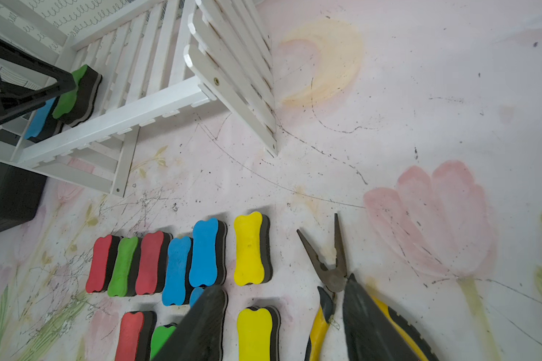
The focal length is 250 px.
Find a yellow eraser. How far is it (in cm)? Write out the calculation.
Position in the image: (254, 342)
Opposite edges: (238, 344), (278, 343)
Span in pixels = sqrt((278 - 238)^2 + (344 - 343)^2) = 40 px
Physical span: about 3.8 cm
Distance from the camera = focal length * physical span / span in pixels = 250 * 3.8 / 40 = 23.8 cm
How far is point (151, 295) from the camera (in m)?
0.322
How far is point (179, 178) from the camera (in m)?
0.382
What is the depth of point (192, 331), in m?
0.069
